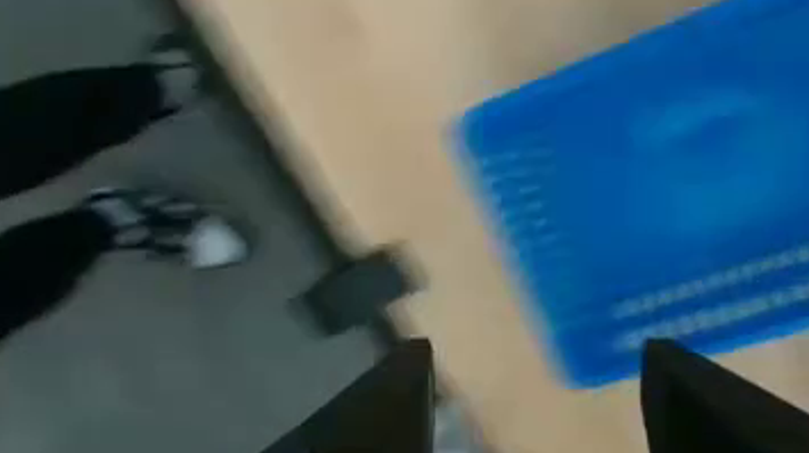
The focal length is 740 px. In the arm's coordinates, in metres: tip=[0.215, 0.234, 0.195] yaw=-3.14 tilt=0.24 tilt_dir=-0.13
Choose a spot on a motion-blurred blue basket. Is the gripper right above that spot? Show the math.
Motion-blurred blue basket: pixel (739, 155)
Spot straight below the gripper: (628, 127)
Error right in the picture ≈ 0.044 m
Error up in the picture ≈ -0.009 m
Picture right, in the arm's axes = (cos(yaw), sin(yaw)) = (cos(-3.14), sin(-3.14)) = (-1.000, -0.002)
Picture up, in the arm's axes = (-sin(yaw), cos(yaw)) = (0.002, -1.000)
Move = error right * picture right + error up * picture up = 0.044 * (-1.000, -0.002) + (-0.009) * (0.002, -1.000) = (-0.044, 0.009) m
New position = tip + move = (0.215, 0.234) + (-0.044, 0.009) = (0.171, 0.243) m
Length of the move = sqrt((-0.044)^2 + 0.009^2) = 0.045 m
Lined up (within 0.02 m)? 0.045 >= 0.02, so no
